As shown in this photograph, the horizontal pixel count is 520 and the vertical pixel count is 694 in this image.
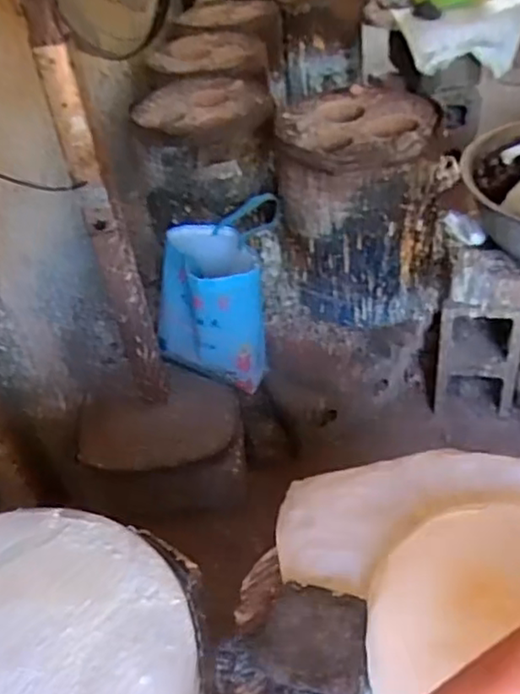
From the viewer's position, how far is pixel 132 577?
2.061 feet

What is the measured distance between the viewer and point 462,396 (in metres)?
1.829

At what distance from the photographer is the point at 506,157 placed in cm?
154.9

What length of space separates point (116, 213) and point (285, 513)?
2.217 feet

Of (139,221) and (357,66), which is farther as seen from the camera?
(357,66)

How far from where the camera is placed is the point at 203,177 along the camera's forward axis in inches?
60.71

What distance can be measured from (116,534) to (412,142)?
1002 millimetres

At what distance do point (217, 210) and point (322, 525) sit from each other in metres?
0.929

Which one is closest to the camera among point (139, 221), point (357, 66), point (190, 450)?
point (190, 450)

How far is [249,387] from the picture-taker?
165.6 centimetres

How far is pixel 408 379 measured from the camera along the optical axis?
6.104 feet

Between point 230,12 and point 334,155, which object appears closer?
point 334,155

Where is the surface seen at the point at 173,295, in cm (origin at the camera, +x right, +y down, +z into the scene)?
(-22.3, -13.3, 166.5)

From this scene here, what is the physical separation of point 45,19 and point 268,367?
96.0 centimetres

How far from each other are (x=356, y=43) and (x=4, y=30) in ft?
4.955

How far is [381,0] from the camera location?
2.425 m

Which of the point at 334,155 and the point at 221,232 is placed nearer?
the point at 334,155

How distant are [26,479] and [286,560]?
91.4cm

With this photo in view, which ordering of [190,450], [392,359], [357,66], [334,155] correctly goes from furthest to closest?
1. [357,66]
2. [392,359]
3. [190,450]
4. [334,155]

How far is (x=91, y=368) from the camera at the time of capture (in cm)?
175.3

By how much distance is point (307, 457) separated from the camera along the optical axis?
1807 millimetres

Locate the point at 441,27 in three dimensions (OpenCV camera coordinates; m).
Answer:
(0.607, -1.072, 2.178)

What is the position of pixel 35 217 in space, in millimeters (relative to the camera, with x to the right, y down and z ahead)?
(-505, -292, 1447)
